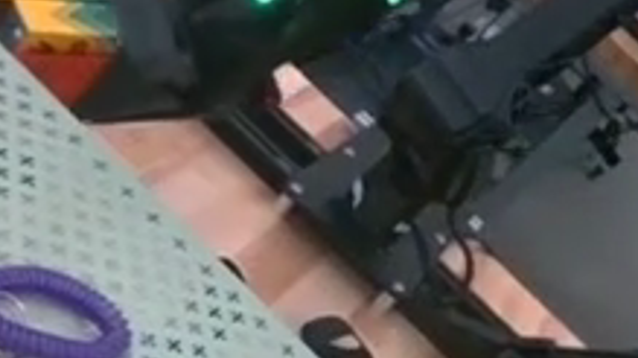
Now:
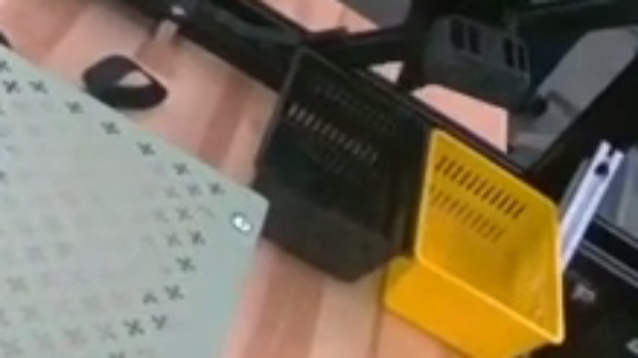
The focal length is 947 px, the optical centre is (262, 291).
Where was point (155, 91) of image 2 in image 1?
[363, 357]
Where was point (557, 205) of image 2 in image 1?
out of view
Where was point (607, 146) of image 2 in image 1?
out of view
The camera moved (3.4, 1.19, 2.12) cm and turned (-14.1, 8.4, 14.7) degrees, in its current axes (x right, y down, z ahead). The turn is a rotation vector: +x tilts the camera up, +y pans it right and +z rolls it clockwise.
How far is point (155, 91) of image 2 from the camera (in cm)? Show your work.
Match in image 1: (363, 357)
Lens distortion: small
Without the rotation = (363, 357) rotated by (14.1, -8.4, -14.7) degrees = (208, 114)
Shift in x = 208 - 155 = 53 px
Pixels from centre = 208 - 262 = -54 px
Depth = (focal length · move right - pixels from centre · move ahead) / shift = (947 · 3.4 - (-54) · 2.12) / 53 = (3219.8 - (-114.48)) / 53 = 3334.28 / 53 = 62.9 cm
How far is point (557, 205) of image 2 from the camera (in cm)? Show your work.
Match in image 1: out of view, so can't triangulate
Depth ≈ 70.5 cm
